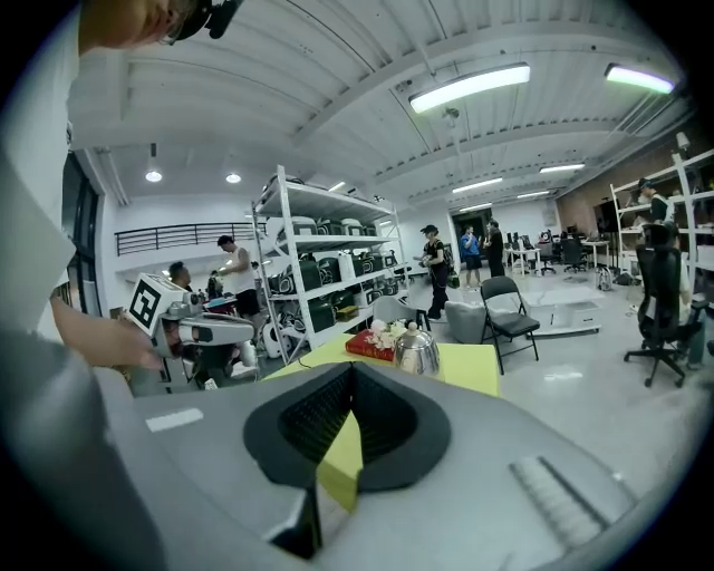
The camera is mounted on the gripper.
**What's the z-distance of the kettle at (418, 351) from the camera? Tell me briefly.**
Roughly 1.3 feet.

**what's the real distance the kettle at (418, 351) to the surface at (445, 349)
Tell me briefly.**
1.1 feet or so.

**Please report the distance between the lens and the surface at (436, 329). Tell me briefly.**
That's 7.7 feet.

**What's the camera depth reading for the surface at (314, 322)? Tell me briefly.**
Roughly 4.6 feet.

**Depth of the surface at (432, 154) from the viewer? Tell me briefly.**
Estimated at 8.1 feet.

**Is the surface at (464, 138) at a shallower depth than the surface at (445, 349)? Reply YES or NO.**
NO.

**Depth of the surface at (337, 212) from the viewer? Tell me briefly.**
It's roughly 6.7 feet from the lens.

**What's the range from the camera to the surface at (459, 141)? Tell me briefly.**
Approximately 6.8 feet.

